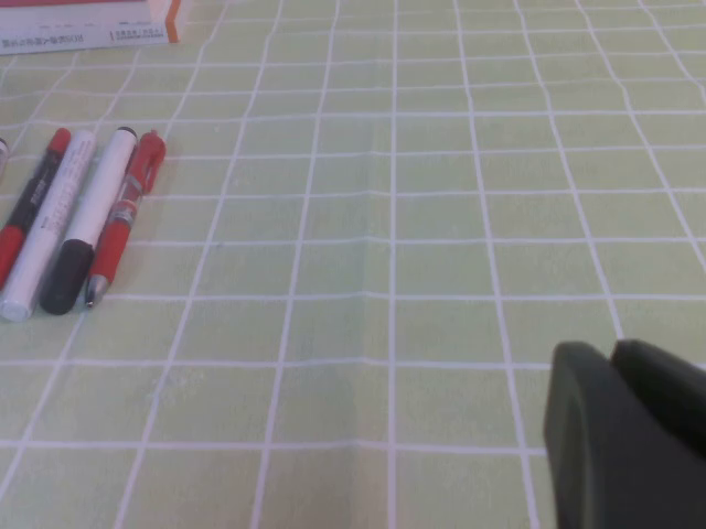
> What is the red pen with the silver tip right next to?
It is next to a white marker with a black cap.
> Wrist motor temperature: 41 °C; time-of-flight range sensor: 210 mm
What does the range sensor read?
210 mm
> From where this photo was taken, how far away is the red pen at 126,209?
35.3 centimetres.
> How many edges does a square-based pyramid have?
Eight edges
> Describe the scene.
A pale green surface with a grid of white lines fills most of the view. Several pens and markers lie side by side at the left, and part of a red and white object with printed text shows at the top left. A dark, blurry shape, probably part of the gripper, is at the lower right.
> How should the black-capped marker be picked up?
Grip it gently across the middle of its white barrel, taking care not to knock the pens beside it.
> Which is closer to where the photo was taken from, the spot at pixel 289,468 or the green checked tablecloth at 386,266?
The spot at pixel 289,468.
